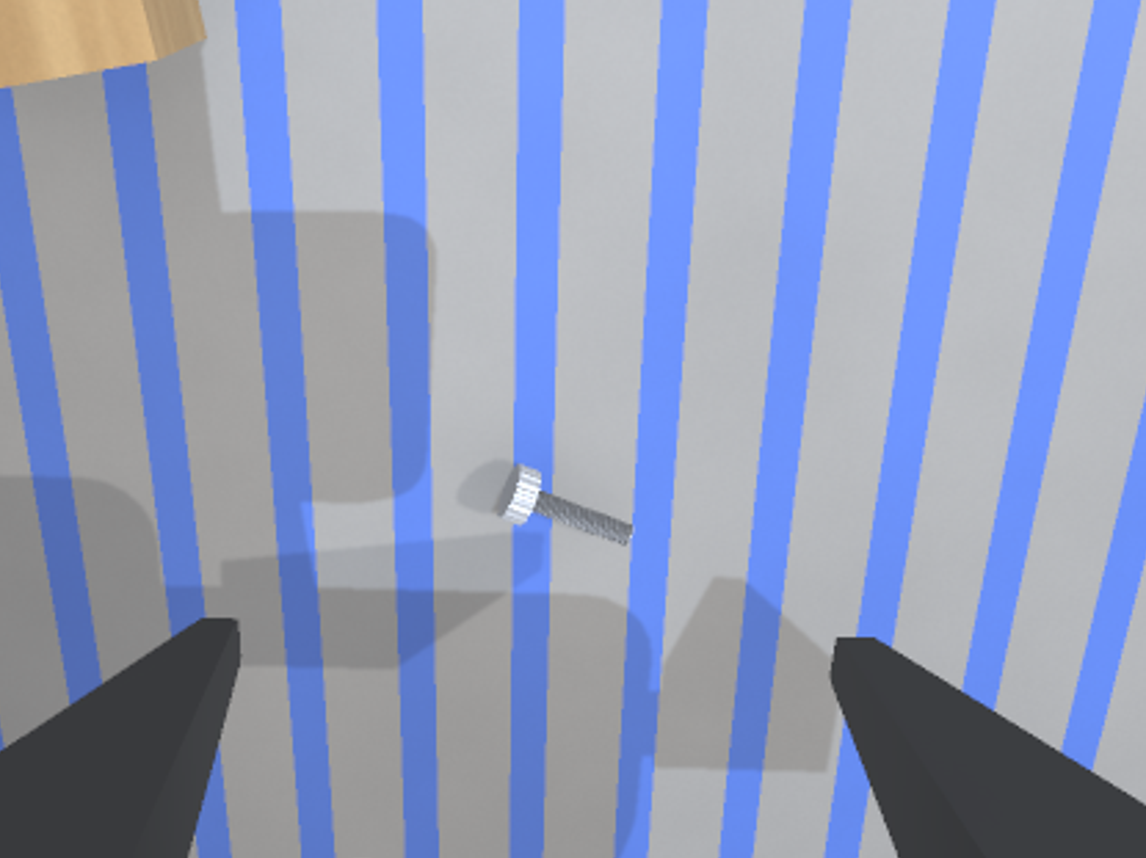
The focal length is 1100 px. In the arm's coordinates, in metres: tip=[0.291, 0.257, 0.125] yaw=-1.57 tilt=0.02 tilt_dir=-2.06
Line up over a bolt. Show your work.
Bolt: at (553, 509)
Spot straight below the gripper: (520, 518)
Gap right in the image ≈ 0.005 m
Gap up in the image ≈ 0.000 m
Image right, in the arm's axes = (cos(yaw), sin(yaw)) = (cos(-1.57), sin(-1.57)) = (0.001, -1.000)
Image up, in the arm's axes = (-sin(yaw), cos(yaw)) = (1.000, 0.001)
Move = gap right × image right + gap up × image up = 0.005 × (0.001, -1.000) + 0.000 × (1.000, 0.001) = (0.000, -0.005) m
New position = tip + move = (0.291, 0.257) + (0.000, -0.005) = (0.291, 0.252) m
Length of the move = √(0.000² + (-0.005)²) = 0.005 m
Lined up before the move (within 0.02 m)? 0.005 < 0.02, so yes
